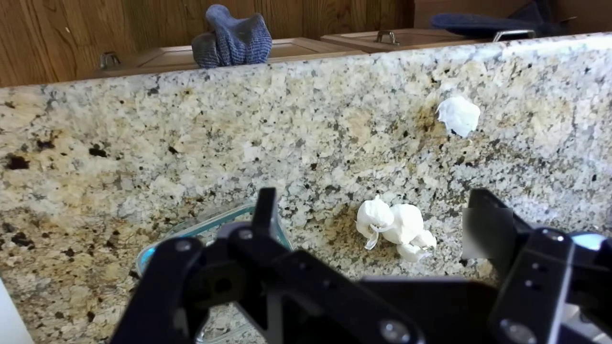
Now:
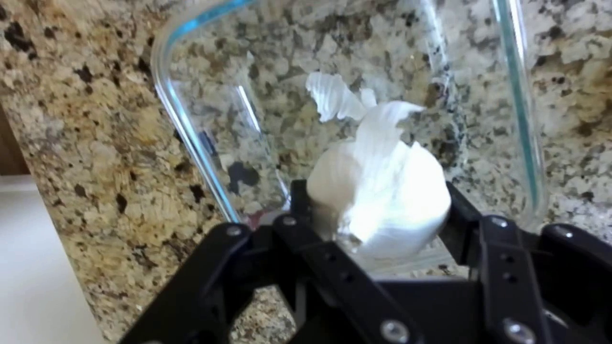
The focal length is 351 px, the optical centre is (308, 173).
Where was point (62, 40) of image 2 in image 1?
[54, 237]
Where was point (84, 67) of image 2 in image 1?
[69, 249]
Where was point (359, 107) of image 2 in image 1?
hidden
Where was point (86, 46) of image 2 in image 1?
[71, 239]
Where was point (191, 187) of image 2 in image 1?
hidden
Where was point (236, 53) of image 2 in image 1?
[166, 233]
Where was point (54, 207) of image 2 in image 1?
[37, 328]
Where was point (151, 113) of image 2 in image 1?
[114, 266]
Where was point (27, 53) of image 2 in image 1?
[27, 246]
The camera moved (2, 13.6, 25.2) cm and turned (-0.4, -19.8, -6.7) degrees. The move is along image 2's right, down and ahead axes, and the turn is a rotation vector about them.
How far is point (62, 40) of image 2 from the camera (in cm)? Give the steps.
In image 1: (54, 237)
Lens distortion: small
With the camera's turn undone = (54, 237) rotated by (0.4, 19.8, 6.7) degrees = (202, 206)
Parallax in y = 206 − 40 = 166 px
Pixels from centre = 206 − 173 = 33 px
Depth = (focal length × move down − pixels from centre × move ahead) ÷ parallax = (351 × 13.6 − 33 × 25.2) ÷ 166 = (4773.6 − 831.6) ÷ 166 = 3942 ÷ 166 = 23.7 cm
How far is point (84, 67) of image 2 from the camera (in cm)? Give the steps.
In image 1: (69, 249)
Lens distortion: small
With the camera's turn undone = (69, 249) rotated by (0.4, 19.8, 6.7) degrees = (212, 218)
Parallax in y = 218 − 67 = 151 px
Pixels from centre = 218 − 173 = 45 px
Depth = (focal length × move down − pixels from centre × move ahead) ÷ parallax = (351 × 13.6 − 45 × 25.2) ÷ 151 = (4773.6 − 1134) ÷ 151 = 3639.6 ÷ 151 = 24.1 cm
